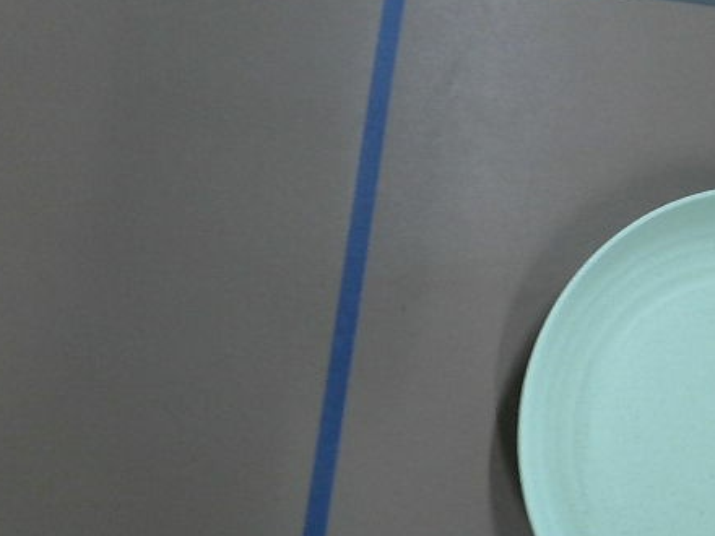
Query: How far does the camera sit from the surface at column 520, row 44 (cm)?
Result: The surface at column 520, row 44 sits about 37.4 cm away.
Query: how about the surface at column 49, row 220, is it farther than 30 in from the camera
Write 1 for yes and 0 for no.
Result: 0
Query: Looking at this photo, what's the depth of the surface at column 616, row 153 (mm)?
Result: Somewhere near 365 mm.
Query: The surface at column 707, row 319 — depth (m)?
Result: Estimated at 0.347 m.
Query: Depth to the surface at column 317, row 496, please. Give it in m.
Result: Maybe 0.330 m.
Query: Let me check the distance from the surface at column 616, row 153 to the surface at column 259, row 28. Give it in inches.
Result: I'd say 7.2 in.
